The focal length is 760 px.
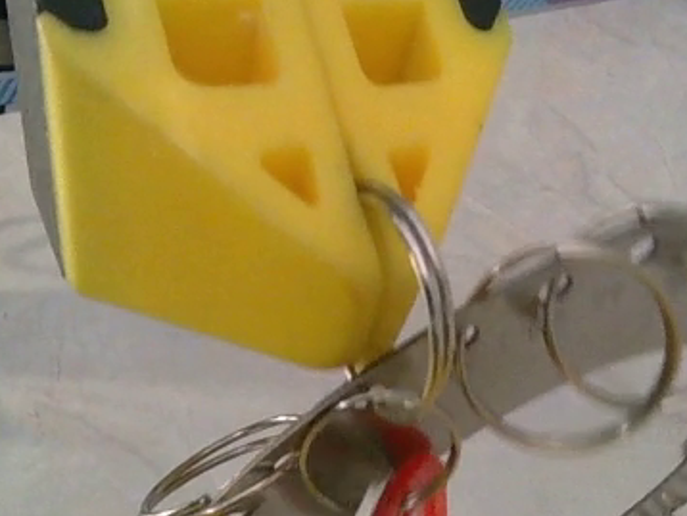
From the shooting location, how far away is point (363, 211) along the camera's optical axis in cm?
7.1

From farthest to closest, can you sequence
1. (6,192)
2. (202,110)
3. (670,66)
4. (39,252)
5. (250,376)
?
(670,66) → (6,192) → (39,252) → (250,376) → (202,110)

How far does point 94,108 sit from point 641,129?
0.575m

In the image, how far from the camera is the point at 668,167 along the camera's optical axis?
0.537m

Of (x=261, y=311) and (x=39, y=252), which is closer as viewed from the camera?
(x=261, y=311)

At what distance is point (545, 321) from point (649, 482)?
0.302 meters

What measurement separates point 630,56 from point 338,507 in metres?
0.661

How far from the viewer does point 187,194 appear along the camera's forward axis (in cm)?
6.8

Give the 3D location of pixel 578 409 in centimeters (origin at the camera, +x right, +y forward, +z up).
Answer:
(12.1, 38.2, -7.8)

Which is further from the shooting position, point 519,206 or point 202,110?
point 519,206

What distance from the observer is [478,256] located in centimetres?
47.5

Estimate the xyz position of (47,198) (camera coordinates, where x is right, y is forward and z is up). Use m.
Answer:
(-0.033, 0.083, 0.006)

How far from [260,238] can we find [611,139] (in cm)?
54.9

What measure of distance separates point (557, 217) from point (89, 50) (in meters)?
0.464

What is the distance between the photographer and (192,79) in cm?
7.5

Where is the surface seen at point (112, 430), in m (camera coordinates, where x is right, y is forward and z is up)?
(-0.119, 0.384, -0.089)

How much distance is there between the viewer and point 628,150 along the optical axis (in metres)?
0.556

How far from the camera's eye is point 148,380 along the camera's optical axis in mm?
408

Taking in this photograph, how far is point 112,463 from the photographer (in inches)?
14.49

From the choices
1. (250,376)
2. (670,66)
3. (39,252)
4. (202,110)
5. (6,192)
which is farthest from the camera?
(670,66)

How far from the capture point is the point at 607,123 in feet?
1.917
